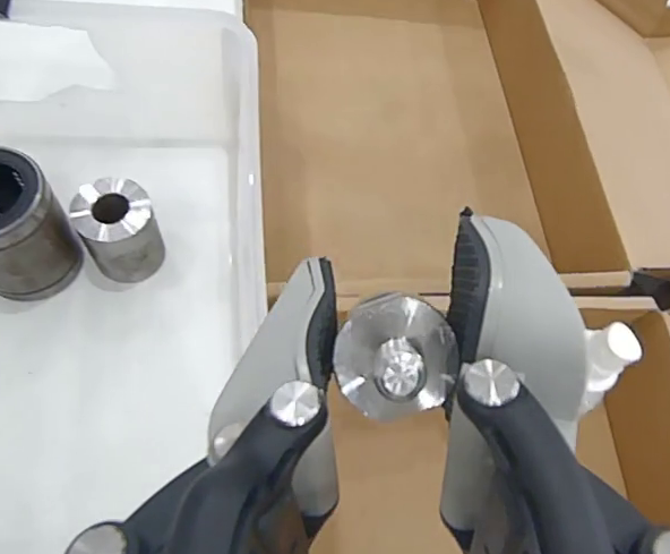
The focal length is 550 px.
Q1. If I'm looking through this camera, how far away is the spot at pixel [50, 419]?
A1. Approximately 29.6 cm

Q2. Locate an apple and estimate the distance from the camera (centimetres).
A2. No apple in view, so I can't say.

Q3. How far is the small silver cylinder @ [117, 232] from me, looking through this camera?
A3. Approximately 28.9 cm

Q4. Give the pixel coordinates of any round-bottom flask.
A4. I can't see the round-bottom flask here.

